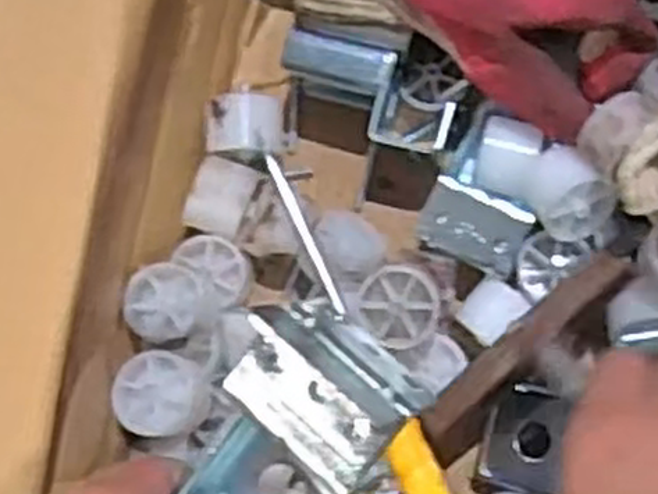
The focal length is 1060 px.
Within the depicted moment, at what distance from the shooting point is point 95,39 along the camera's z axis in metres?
0.39

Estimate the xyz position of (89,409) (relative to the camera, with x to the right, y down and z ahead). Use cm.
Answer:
(-9.3, 6.4, 43.9)

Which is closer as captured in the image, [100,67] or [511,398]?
[100,67]

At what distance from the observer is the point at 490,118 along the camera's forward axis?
0.48 metres

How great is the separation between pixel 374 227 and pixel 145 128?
0.12 m

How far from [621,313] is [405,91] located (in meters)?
0.14

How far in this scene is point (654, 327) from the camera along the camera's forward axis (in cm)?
44.8

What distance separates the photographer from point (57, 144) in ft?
1.31

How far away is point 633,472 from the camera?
31.8 centimetres

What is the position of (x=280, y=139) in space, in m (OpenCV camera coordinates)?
(-0.022, -0.050, 0.503)

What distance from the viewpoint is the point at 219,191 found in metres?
0.48

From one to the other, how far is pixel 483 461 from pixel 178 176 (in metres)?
0.19

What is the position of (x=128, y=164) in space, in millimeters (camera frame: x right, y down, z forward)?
(-79, -33, 442)

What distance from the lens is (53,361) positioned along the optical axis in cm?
38.8

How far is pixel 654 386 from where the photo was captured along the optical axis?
35.7 cm

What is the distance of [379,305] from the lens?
0.45 m

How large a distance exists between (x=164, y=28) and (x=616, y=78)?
0.19 meters

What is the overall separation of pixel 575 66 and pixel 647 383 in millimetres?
155
